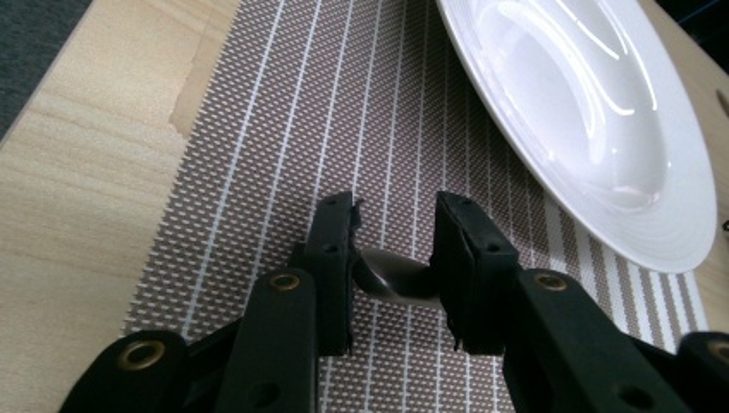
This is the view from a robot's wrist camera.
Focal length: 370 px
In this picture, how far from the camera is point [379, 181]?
About 0.130 m.

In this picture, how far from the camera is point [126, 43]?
About 0.099 m.

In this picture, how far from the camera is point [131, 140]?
About 0.093 m.

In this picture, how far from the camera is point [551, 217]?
About 0.177 m.

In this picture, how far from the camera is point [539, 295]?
About 0.065 m.

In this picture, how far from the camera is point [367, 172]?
About 0.128 m.

